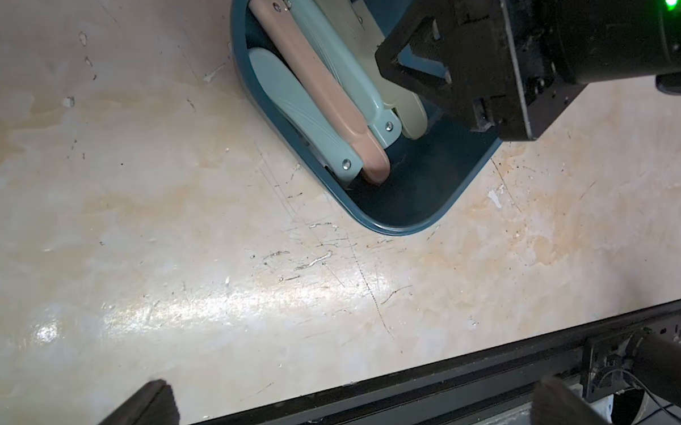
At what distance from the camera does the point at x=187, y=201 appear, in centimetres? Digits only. 22.4
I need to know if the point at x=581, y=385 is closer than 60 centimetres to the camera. yes
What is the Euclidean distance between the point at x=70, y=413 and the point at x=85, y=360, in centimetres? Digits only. 2.8
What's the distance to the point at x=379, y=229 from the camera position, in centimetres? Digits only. 20.7
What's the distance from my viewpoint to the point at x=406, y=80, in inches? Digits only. 8.1
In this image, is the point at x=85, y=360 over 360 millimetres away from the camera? no
